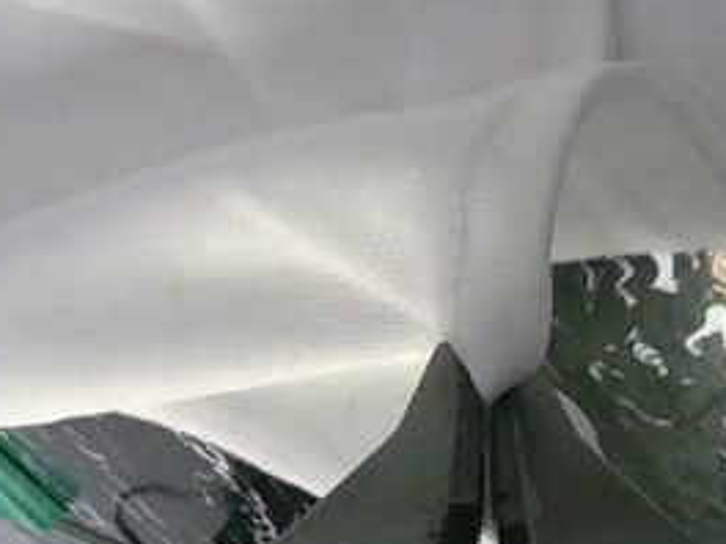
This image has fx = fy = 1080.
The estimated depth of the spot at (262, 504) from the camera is 49.2 centimeters.
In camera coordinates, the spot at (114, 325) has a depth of 19.4 centimeters.
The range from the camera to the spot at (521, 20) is 15.9 centimeters.
